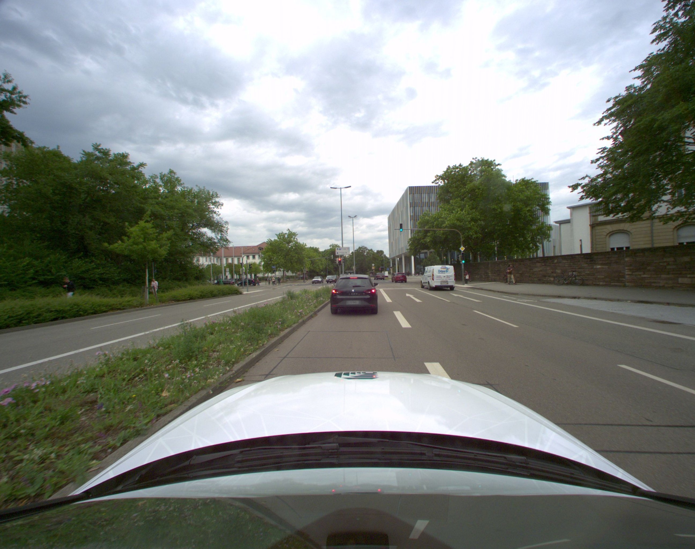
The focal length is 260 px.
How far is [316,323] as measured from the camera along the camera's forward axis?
795 centimetres

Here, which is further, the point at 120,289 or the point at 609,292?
the point at 120,289

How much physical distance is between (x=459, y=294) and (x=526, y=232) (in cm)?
2126

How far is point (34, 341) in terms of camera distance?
24.0 feet

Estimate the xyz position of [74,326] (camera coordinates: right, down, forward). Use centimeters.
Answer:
(-1051, 200, 983)

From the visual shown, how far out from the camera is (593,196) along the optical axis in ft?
46.8

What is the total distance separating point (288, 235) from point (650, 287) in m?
59.6

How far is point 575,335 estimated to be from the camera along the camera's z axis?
6.12 meters

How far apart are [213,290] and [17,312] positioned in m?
11.7

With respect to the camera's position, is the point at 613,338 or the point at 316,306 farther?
the point at 316,306

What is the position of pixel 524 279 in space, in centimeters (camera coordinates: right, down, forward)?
(1568, 60, 2375)

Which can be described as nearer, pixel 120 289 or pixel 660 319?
pixel 660 319

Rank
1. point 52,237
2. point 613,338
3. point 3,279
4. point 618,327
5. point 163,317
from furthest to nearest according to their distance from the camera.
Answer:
point 52,237 > point 3,279 > point 163,317 > point 618,327 > point 613,338

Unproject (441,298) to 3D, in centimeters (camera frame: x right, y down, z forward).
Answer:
(494, 140, 1438)

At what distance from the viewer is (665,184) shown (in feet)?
42.6

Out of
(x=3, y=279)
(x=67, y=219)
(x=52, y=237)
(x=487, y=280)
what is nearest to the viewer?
(x=3, y=279)

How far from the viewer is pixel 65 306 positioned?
1098 centimetres

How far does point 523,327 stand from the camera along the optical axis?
695 centimetres

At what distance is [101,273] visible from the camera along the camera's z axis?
1893 cm

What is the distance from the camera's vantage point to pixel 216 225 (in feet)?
128

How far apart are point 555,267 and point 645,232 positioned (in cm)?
1572

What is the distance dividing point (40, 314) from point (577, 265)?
2952 centimetres

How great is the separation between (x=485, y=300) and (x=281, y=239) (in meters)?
55.2
